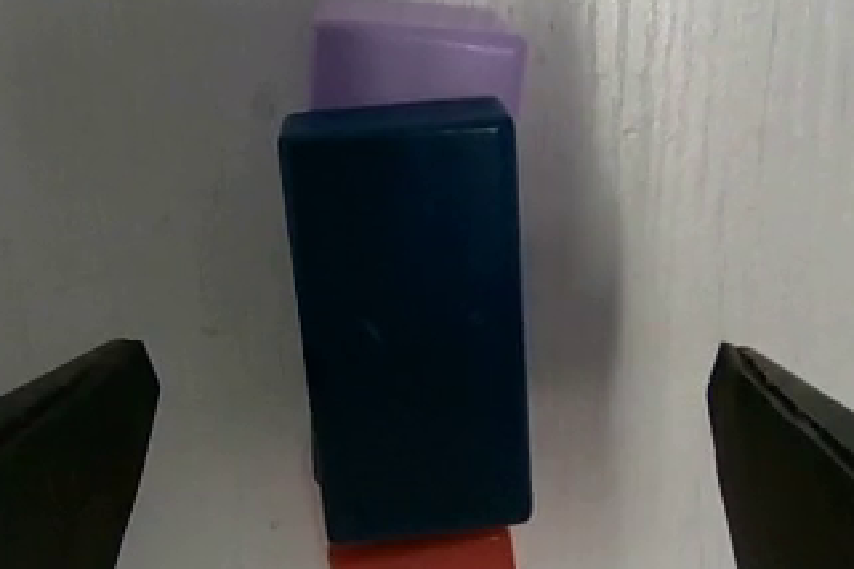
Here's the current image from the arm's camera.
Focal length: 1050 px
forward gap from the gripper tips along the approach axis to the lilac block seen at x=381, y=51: 2.6 cm.
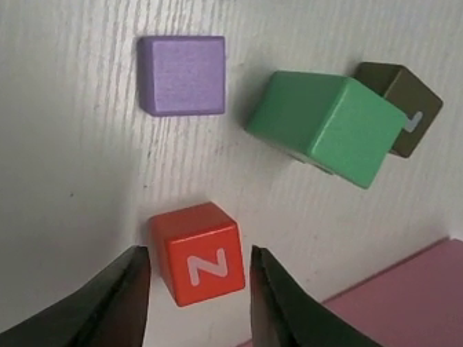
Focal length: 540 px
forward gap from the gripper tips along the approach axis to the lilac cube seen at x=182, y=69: 8.5 cm.
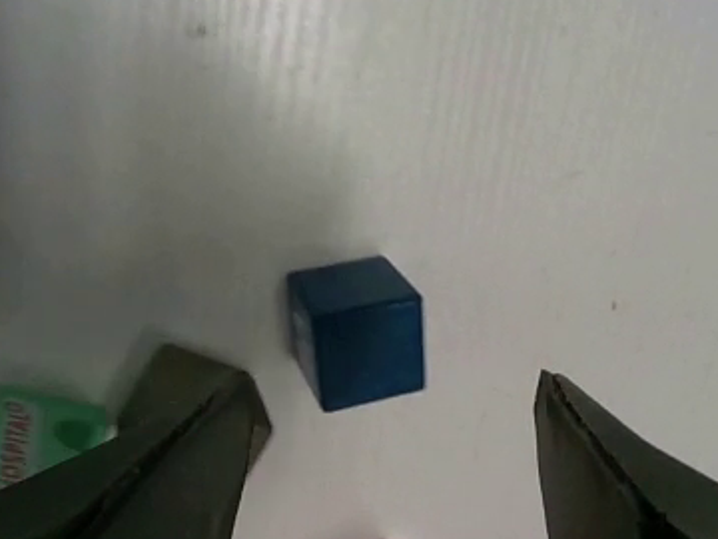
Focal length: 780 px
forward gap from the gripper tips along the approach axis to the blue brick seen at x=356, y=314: 4.0 cm.
